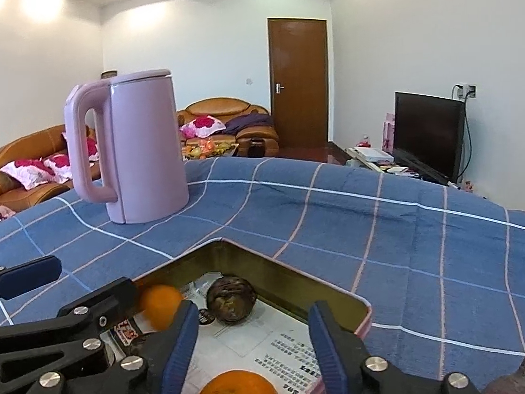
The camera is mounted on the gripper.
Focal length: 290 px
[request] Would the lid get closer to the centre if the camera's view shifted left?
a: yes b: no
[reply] a
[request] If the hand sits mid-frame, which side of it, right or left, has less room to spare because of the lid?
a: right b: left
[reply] b
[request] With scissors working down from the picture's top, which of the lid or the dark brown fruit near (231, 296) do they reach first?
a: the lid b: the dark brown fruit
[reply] a
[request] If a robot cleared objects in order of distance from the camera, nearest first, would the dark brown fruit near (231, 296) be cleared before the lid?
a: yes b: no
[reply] a
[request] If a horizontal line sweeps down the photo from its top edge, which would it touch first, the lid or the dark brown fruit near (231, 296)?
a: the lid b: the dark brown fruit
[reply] a
